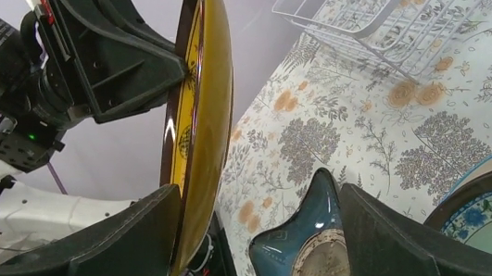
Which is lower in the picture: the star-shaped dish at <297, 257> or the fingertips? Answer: the star-shaped dish at <297, 257>
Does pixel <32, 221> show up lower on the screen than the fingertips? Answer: yes
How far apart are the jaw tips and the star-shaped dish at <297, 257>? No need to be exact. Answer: roughly 30 cm
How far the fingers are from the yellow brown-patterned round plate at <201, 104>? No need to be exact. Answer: roughly 5 cm
